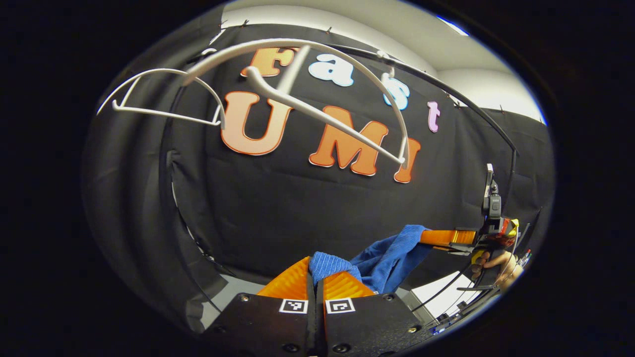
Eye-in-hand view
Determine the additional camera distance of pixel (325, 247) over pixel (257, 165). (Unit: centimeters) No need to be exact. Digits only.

20

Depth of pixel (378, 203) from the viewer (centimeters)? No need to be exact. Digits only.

82

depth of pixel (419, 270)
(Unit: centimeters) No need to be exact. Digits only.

89

